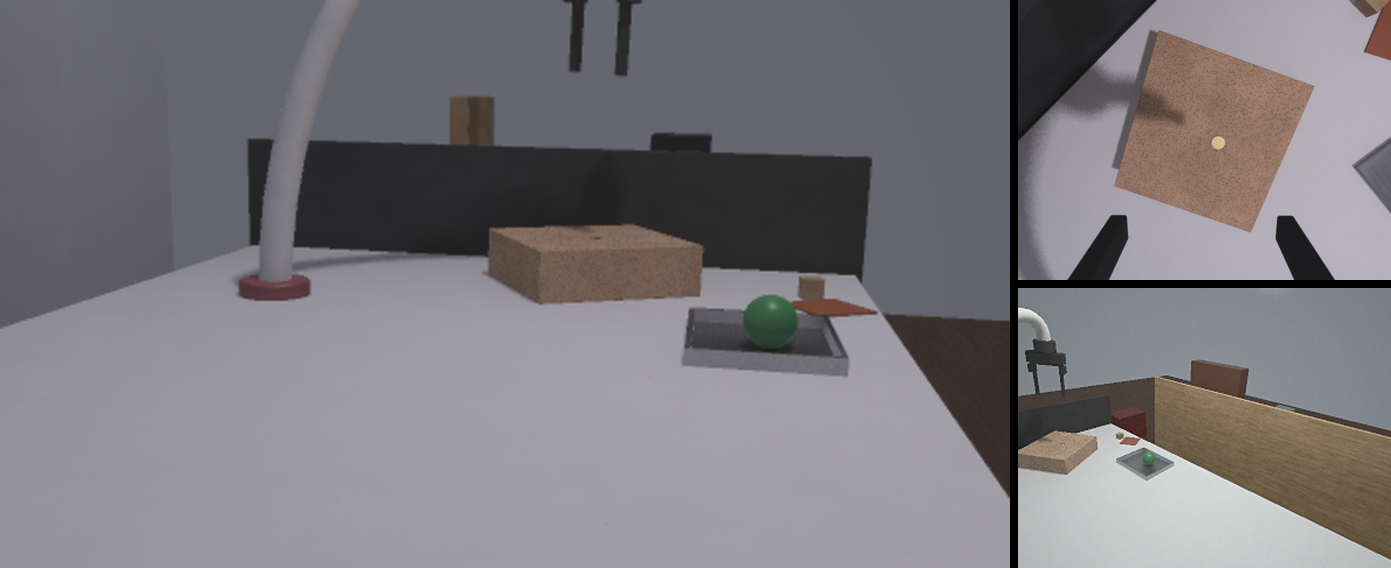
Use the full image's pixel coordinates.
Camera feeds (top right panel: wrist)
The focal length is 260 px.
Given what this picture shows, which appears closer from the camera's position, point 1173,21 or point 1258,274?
point 1173,21

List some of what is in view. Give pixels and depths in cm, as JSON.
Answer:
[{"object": "box", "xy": [1202, 110], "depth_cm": 34.9}, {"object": "coin", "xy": [1218, 142], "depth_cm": 35.5}]

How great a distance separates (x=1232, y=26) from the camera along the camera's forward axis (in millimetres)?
387

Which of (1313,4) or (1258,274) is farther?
(1258,274)

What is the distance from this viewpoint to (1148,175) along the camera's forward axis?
0.373 m

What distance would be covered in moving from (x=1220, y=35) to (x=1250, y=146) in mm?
175

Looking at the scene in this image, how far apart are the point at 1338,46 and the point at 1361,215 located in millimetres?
284

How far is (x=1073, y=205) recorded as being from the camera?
0.464m

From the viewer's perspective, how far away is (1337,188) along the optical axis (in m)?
0.435

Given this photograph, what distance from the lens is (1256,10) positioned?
0.381 metres

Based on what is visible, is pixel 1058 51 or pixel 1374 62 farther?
pixel 1374 62

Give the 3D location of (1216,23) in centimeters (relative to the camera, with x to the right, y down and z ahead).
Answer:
(1.8, -17.5, 38.7)

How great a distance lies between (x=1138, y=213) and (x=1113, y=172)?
8.8 cm

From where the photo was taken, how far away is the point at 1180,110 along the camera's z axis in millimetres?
350

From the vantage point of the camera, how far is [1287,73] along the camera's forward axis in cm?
39.8

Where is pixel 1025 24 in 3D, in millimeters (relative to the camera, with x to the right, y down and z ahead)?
(-167, -107, 240)

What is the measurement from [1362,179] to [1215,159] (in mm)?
260

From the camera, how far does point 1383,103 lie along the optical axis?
0.401 m
